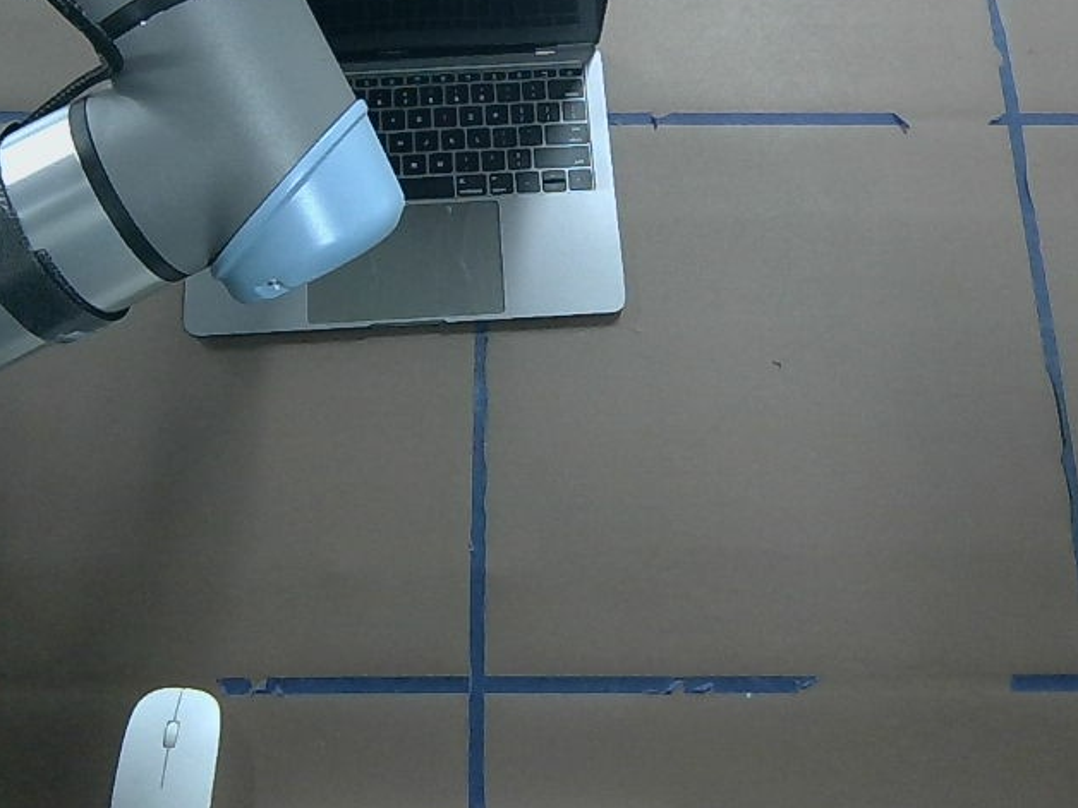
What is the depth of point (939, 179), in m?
0.887
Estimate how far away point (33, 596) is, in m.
0.770
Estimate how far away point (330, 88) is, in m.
0.424
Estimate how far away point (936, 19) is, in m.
0.933
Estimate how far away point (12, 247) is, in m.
0.407
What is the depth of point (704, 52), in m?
0.925
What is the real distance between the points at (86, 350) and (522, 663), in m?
0.364
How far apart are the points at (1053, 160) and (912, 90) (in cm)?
11.4
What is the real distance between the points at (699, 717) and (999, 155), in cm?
46.1
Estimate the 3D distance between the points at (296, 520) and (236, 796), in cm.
16.9
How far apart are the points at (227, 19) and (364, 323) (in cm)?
44.6
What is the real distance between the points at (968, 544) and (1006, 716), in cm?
10.6
